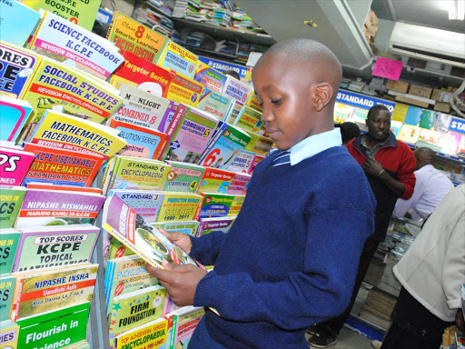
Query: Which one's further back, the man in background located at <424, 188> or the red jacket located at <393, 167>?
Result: the man in background
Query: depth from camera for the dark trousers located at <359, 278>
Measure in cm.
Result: 301.8 centimetres
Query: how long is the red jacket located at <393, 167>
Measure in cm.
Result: 61.0 centimetres
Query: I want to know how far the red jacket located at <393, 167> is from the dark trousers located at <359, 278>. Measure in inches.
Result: 27.6 inches
